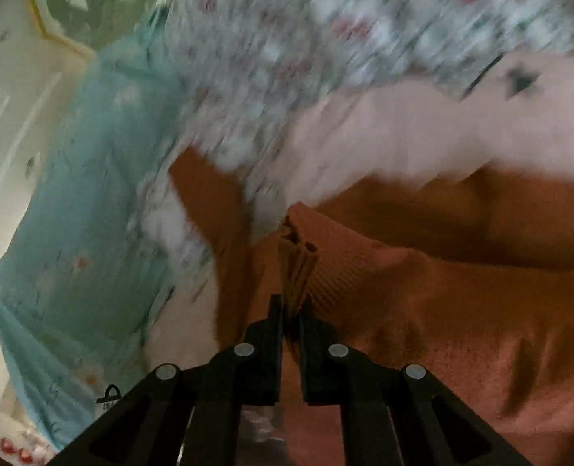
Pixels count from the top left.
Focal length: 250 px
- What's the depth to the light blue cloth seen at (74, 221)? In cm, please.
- 37.4 centimetres
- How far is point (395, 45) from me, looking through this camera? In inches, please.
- 8.7 inches
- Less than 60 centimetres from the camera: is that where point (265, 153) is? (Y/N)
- Y
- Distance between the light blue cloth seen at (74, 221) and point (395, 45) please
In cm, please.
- 62.0 centimetres
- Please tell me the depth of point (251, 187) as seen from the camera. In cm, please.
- 43.7 centimetres
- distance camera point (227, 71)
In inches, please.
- 16.1 inches
